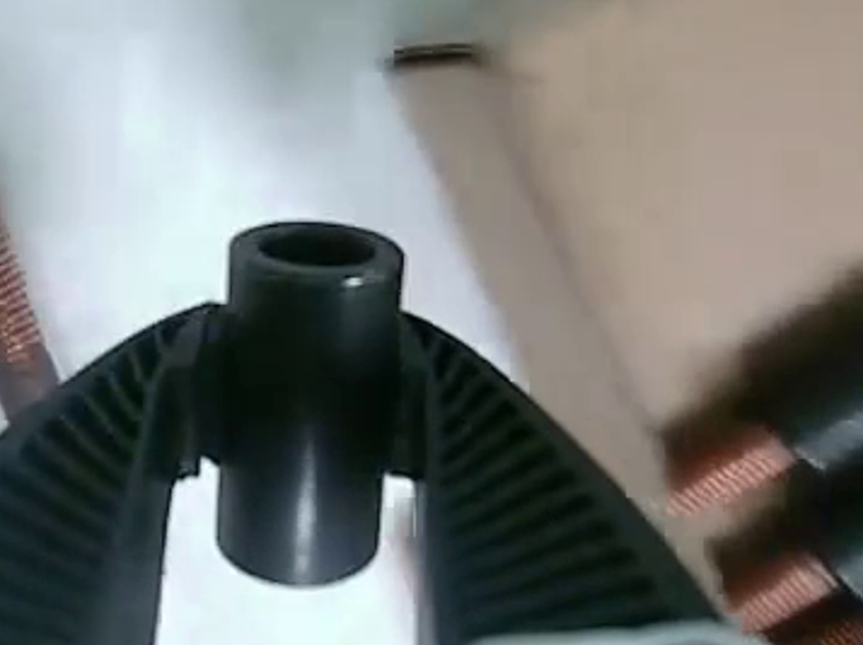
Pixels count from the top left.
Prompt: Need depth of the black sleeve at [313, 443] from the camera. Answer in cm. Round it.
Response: The camera is 12 cm from the black sleeve at [313, 443].

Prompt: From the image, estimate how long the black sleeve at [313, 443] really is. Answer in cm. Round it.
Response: 4 cm, roughly.

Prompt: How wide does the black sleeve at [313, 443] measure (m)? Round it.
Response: It's about 0.02 m across.

